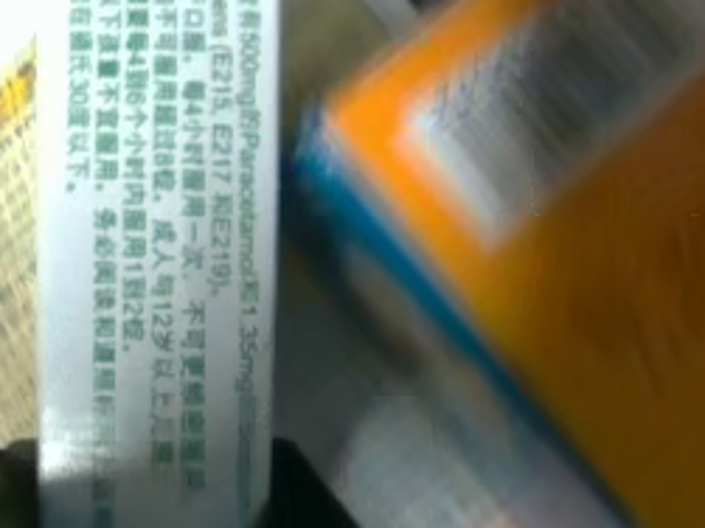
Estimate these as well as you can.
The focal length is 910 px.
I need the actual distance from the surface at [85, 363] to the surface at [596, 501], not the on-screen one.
1.8in
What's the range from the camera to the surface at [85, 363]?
3.0in
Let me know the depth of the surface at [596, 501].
3.4in
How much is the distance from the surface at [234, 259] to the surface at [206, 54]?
0.7in
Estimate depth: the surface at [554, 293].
3.3in
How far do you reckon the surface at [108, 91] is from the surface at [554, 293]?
1.7in
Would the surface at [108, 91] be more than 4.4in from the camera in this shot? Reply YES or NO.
NO
